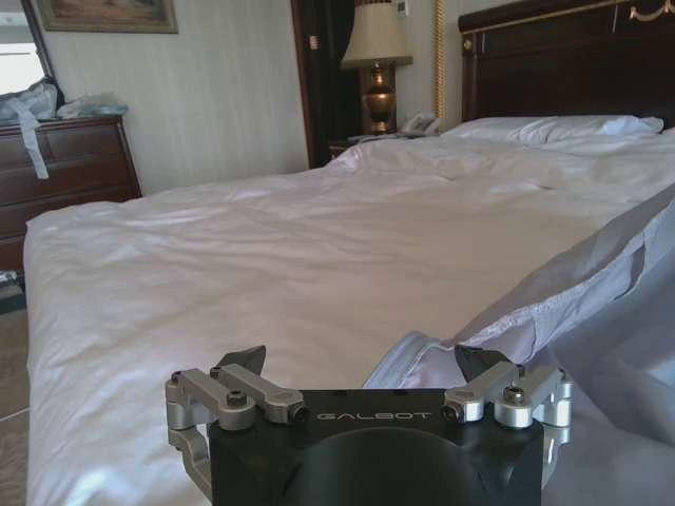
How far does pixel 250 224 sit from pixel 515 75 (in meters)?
1.765

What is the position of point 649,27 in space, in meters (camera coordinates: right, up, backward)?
(1.195, 0.891, -1.596)

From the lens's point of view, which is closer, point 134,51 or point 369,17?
point 369,17

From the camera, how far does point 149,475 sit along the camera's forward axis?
1.045 ft

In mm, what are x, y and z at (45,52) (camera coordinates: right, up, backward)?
(-1823, 1280, -2552)

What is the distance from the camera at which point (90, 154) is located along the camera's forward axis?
2439mm

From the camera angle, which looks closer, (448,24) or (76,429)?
(76,429)

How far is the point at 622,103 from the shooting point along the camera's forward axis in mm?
1739

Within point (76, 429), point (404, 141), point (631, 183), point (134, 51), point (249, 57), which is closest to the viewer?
point (76, 429)

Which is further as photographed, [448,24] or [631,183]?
[448,24]

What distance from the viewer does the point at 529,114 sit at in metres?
2.066

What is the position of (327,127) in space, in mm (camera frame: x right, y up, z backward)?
(-111, 1188, -3748)

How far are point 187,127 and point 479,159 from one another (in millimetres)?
2641

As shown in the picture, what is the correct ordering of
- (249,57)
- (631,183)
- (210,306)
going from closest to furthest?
(210,306), (631,183), (249,57)

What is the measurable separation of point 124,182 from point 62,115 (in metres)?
0.487

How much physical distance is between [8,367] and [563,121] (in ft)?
8.023

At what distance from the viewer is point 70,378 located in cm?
44.8

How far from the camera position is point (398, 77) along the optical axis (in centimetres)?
271.6

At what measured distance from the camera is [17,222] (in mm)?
2310

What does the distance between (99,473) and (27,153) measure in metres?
2.572

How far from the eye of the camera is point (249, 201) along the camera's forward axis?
117.3 cm

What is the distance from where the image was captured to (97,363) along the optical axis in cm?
46.0

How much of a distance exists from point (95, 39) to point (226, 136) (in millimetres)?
1061
